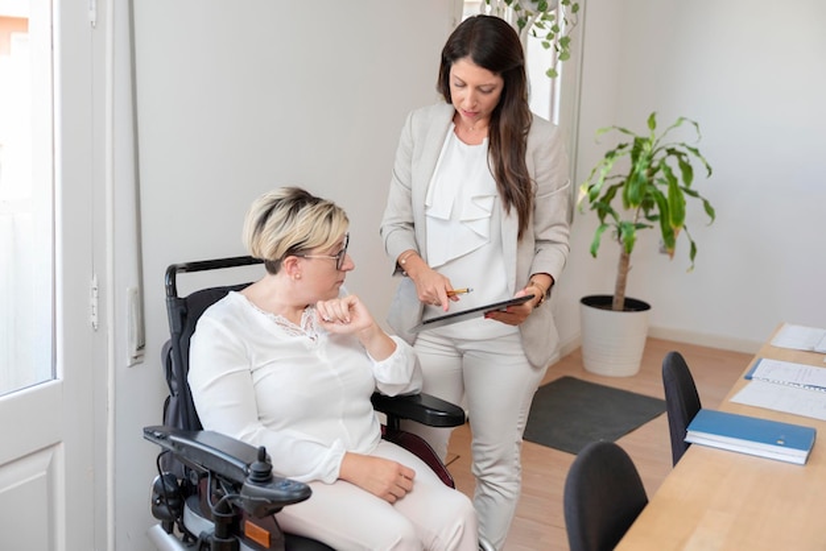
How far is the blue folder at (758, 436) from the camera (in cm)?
181.2
